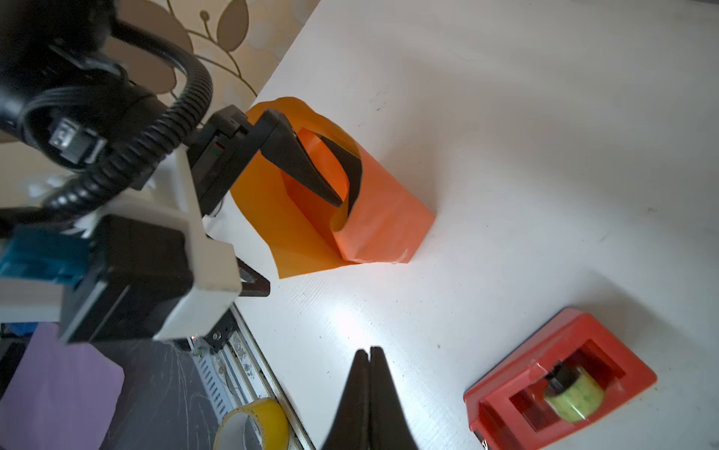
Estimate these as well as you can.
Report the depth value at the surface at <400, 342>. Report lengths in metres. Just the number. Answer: 0.338
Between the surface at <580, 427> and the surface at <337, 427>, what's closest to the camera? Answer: surface at <337, 427>
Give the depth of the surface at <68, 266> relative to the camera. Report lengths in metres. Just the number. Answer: 0.077
